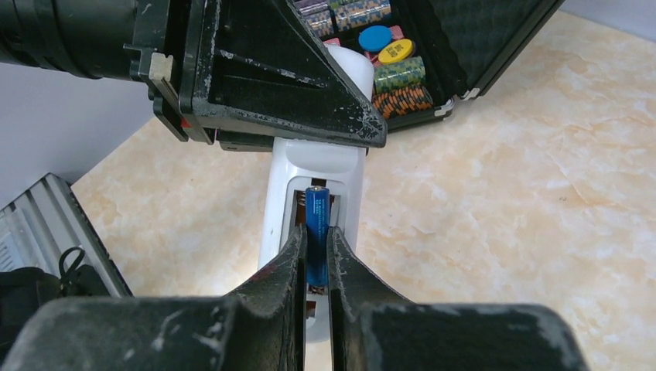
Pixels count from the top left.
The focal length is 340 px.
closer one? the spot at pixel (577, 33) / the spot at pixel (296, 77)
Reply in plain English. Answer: The spot at pixel (296, 77) is closest.
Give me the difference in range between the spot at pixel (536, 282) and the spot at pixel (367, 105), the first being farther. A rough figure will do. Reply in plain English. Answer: 19 cm, approximately.
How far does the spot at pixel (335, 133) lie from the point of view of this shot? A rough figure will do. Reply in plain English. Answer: The depth is 14 cm.
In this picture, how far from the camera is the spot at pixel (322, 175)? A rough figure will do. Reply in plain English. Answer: It's 15 cm away.
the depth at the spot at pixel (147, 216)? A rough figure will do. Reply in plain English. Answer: 48 cm.
